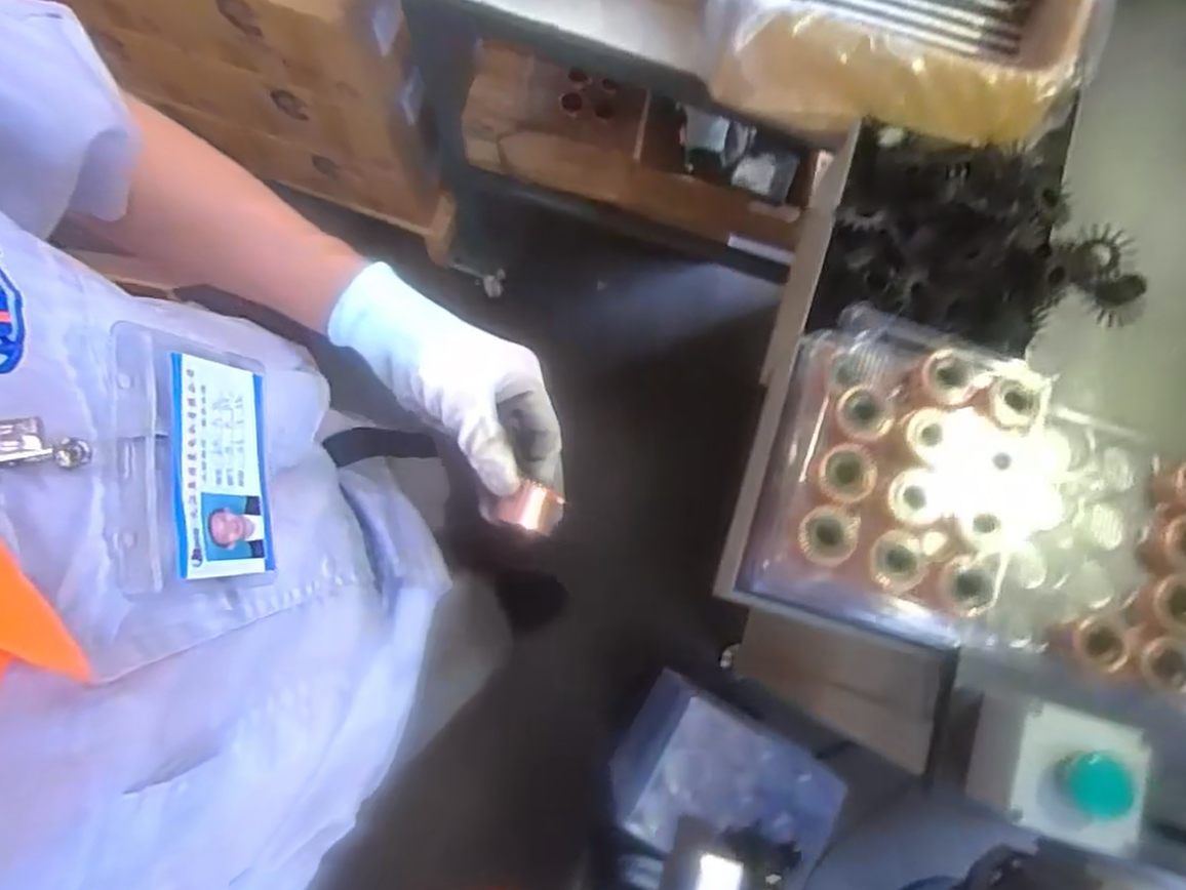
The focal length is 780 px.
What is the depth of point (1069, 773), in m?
0.456
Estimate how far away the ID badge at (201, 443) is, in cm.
30.9
